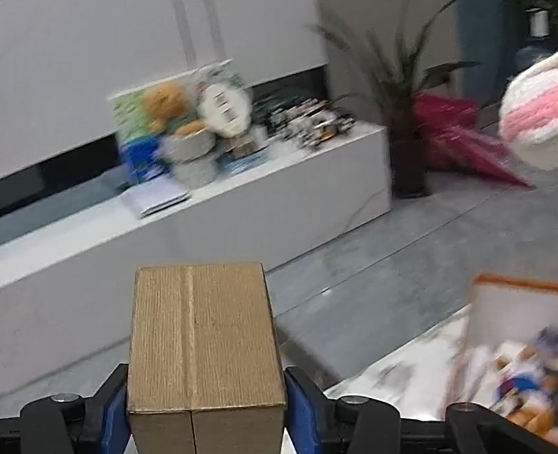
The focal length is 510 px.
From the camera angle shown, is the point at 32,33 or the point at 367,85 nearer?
the point at 32,33

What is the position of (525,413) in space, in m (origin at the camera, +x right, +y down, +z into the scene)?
(0.199, 0.141, 0.342)

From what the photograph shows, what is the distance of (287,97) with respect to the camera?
151.4 centimetres

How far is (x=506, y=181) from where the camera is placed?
5.267ft

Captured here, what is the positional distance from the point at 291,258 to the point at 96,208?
1.832ft

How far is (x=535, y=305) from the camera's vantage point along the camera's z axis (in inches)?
18.38

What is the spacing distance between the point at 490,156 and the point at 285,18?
30.70 inches

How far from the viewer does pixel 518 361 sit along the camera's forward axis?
415 millimetres

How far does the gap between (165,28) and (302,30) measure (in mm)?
430

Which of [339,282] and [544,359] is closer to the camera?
[544,359]

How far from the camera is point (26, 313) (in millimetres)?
1056

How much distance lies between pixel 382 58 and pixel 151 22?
2.261ft

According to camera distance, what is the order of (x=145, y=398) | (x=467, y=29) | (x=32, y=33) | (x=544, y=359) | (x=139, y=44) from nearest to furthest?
1. (x=145, y=398)
2. (x=544, y=359)
3. (x=32, y=33)
4. (x=139, y=44)
5. (x=467, y=29)

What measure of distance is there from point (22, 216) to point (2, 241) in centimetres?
8.7

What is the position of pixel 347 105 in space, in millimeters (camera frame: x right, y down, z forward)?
(226, -390, 1584)

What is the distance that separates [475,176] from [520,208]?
0.24 m

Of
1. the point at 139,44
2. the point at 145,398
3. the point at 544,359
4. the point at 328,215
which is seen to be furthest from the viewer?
the point at 328,215

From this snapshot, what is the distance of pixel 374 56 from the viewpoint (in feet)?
4.91

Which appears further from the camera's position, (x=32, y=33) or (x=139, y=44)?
(x=139, y=44)

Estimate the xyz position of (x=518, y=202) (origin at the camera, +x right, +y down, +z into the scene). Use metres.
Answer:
(0.787, -0.089, 1.513)

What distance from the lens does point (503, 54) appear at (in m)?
1.86

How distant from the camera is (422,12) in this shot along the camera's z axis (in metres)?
1.61

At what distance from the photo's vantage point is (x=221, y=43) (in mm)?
1329
